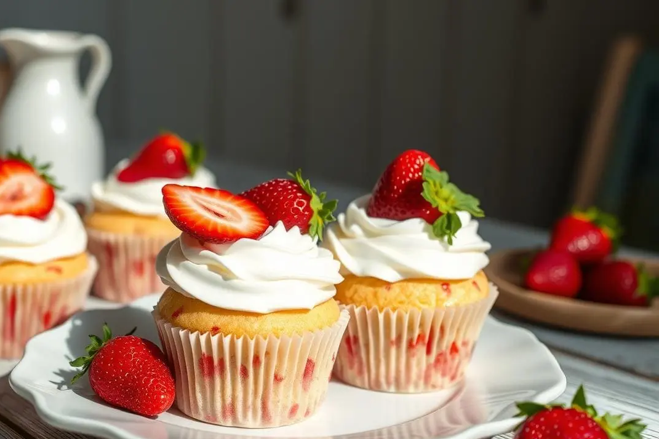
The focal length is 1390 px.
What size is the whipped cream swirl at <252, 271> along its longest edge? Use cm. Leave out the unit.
6.9
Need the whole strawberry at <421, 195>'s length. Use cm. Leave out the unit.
4.4
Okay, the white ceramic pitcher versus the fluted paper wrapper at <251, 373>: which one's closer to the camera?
fluted paper wrapper
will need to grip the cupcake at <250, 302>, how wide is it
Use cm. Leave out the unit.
6.7
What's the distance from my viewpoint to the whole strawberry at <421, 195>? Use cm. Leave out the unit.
55.5
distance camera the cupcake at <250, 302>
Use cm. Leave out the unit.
51.4
